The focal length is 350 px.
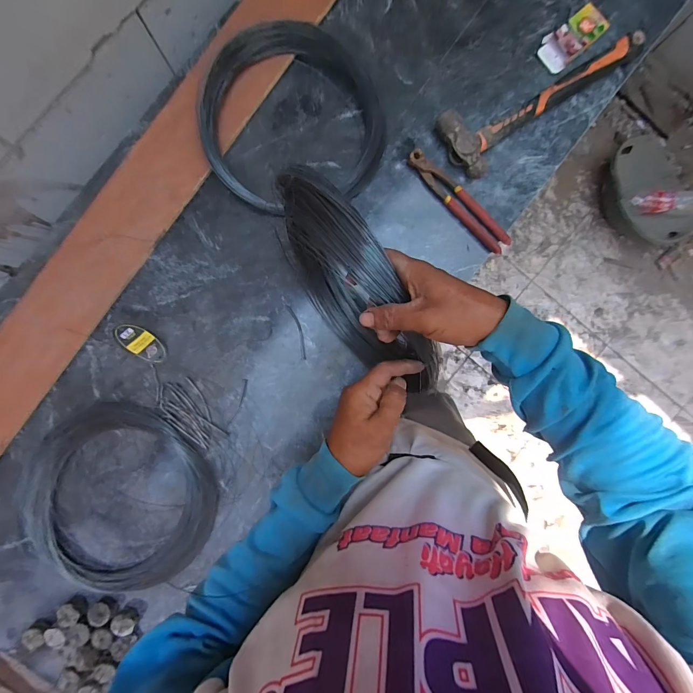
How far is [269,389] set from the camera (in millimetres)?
604

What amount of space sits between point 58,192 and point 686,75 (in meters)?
1.964

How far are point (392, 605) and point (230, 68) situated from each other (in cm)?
71.5

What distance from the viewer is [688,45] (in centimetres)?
118.1

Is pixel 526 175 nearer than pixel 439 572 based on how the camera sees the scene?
No

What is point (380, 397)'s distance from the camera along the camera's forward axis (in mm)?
346

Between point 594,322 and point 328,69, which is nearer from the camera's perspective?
point 328,69

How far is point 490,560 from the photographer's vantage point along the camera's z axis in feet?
0.865

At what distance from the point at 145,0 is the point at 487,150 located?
61.9cm

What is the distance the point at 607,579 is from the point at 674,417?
1.494m

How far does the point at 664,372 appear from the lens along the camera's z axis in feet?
4.404

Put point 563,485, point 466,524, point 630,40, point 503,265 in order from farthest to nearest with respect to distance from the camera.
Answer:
point 503,265 > point 630,40 > point 563,485 > point 466,524

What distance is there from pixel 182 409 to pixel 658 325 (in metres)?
1.614

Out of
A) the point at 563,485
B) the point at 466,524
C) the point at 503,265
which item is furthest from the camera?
the point at 503,265

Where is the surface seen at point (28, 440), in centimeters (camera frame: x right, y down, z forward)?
(-53.0, 15.7, 58.5)

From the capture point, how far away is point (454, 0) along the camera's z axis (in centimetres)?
59.5

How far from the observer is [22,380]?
573mm

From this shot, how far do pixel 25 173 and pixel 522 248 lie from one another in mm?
1455

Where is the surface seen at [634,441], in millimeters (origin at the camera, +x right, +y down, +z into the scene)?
(236, 77, 287)

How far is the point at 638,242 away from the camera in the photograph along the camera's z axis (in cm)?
131.0

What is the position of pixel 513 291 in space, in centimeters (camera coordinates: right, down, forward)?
(68.2, -22.5, 142.8)

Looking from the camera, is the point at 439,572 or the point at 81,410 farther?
the point at 81,410

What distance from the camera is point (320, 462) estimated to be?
0.340 m
